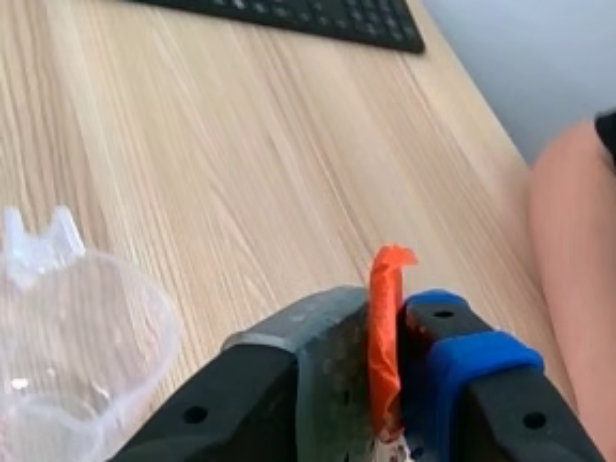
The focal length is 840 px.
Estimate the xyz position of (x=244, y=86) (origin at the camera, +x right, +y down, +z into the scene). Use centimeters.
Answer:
(-4.7, -11.4, 70.2)

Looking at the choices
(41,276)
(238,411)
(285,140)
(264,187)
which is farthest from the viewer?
(285,140)

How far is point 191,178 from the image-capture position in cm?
60.5

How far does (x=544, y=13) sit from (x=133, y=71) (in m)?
0.45

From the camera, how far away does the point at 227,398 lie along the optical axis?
9.4 centimetres

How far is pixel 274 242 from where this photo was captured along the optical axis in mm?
585

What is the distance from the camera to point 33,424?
35.6 centimetres

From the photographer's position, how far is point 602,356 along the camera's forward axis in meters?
0.55

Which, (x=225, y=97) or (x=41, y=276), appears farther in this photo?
(x=225, y=97)

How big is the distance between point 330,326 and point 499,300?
1.735 feet

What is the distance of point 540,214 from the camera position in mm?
666

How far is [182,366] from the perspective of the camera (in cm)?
49.0

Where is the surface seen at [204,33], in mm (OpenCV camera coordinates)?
(-82, -163, 737)

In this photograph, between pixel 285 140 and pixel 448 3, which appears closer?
pixel 285 140

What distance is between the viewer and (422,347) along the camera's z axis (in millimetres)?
112

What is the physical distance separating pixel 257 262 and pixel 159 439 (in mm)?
482

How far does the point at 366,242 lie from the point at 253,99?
160 millimetres

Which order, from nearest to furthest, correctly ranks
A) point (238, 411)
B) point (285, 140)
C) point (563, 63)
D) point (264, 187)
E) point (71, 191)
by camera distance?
1. point (238, 411)
2. point (71, 191)
3. point (264, 187)
4. point (285, 140)
5. point (563, 63)

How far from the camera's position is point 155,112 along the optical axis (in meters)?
0.64

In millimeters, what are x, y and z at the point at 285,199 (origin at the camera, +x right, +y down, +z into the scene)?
(-14, -22, 620)

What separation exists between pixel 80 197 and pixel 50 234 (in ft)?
0.42

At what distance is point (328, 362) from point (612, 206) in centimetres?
57.8
